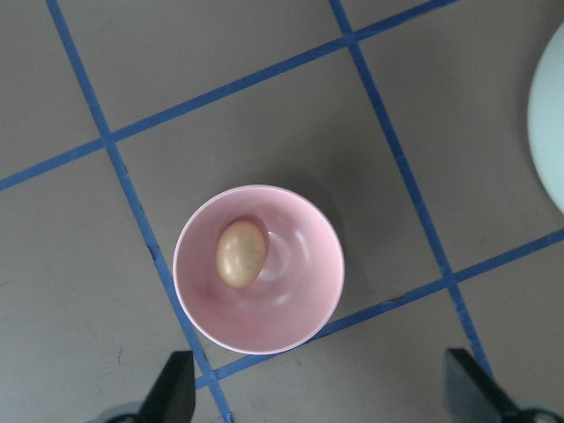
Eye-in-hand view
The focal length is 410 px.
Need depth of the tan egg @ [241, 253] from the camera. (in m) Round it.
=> about 0.35 metres
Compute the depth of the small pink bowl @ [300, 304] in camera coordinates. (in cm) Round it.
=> about 35 centimetres
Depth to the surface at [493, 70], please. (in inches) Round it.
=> about 14 inches
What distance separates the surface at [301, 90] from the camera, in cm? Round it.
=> about 37 centimetres
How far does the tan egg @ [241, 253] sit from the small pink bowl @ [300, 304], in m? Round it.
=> about 0.07 metres
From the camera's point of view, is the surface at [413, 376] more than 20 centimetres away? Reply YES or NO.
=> YES
